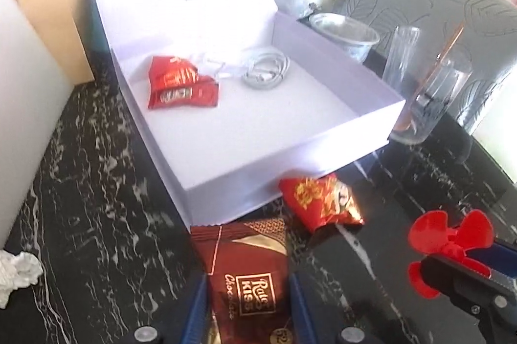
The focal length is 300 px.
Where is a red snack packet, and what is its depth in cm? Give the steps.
Location: (322, 203)
Edge pixels: (317, 179), (325, 226)
Span in pixels = sqrt((325 - 317)^2 + (226 - 179)^2) = 48 px
True span: about 3.5 cm
Depth = focal length * true span / span in pixels = 300 * 3.5 / 48 = 21.9 cm
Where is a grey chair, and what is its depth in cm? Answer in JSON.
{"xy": [432, 24], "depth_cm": 42.9}
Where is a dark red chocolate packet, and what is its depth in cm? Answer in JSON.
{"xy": [246, 298], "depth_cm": 11.4}
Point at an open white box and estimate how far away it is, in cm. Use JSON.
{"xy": [290, 176], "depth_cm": 23.6}
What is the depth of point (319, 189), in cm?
21.3
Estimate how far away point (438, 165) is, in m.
0.29
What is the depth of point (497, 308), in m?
0.09
